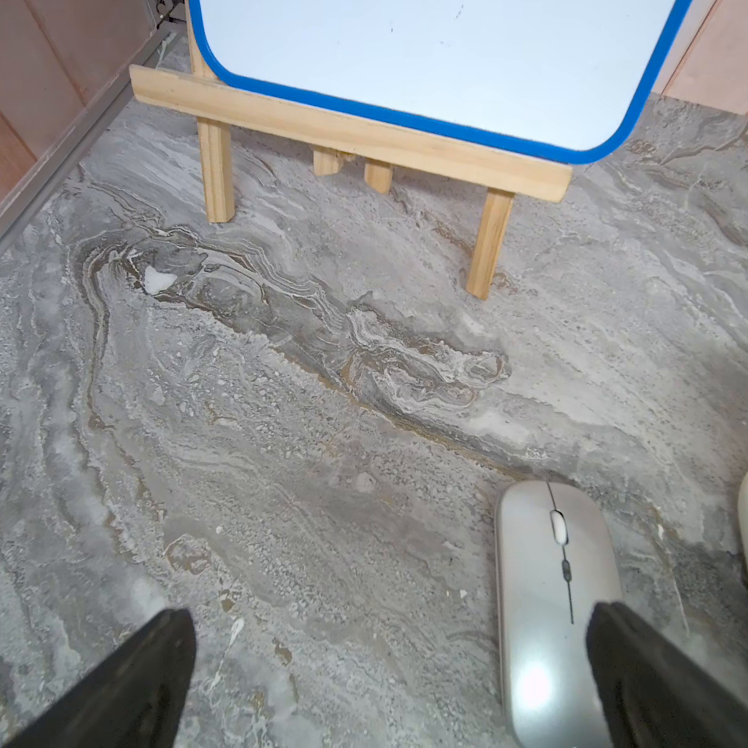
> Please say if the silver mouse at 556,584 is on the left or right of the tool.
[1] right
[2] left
[1] right
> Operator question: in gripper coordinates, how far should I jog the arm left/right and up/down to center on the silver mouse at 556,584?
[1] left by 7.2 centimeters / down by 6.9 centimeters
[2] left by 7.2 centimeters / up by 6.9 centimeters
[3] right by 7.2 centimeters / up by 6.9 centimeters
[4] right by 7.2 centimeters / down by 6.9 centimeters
[4] right by 7.2 centimeters / down by 6.9 centimeters
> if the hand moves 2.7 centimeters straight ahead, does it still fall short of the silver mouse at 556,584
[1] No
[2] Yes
[2] Yes
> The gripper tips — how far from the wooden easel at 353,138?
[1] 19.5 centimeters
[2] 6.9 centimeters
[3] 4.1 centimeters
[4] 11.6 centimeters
[1] 19.5 centimeters
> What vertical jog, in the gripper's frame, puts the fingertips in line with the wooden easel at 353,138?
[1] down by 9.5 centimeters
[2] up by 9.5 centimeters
[2] up by 9.5 centimeters
